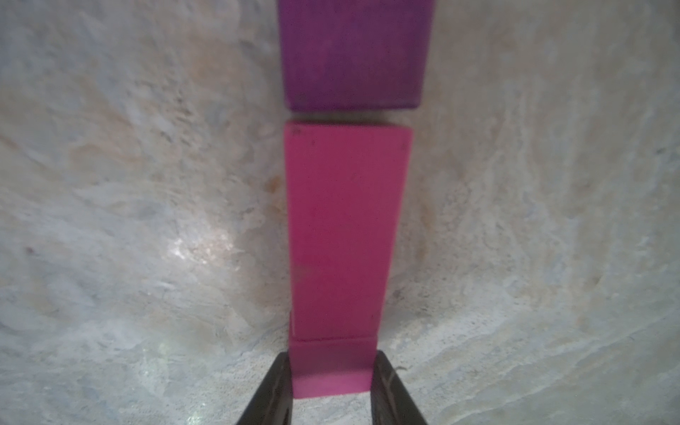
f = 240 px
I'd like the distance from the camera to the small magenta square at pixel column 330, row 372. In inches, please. 3.4
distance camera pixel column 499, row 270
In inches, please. 3.7
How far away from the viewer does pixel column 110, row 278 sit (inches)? 3.1
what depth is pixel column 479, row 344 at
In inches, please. 4.4
